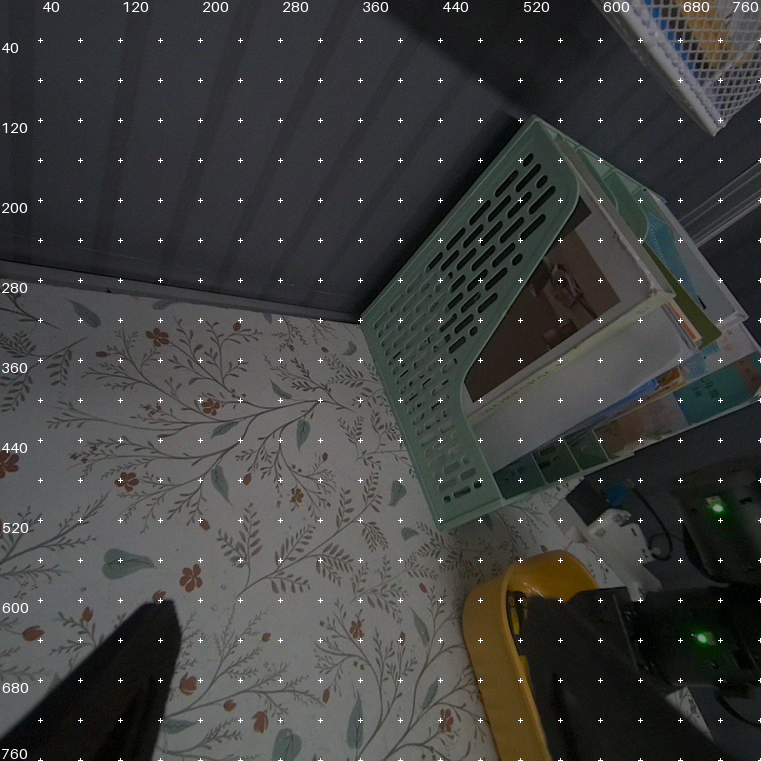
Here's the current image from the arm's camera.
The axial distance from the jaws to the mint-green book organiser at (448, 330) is 34.2 cm.
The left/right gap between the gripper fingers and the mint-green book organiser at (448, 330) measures 10.4 cm to the right.
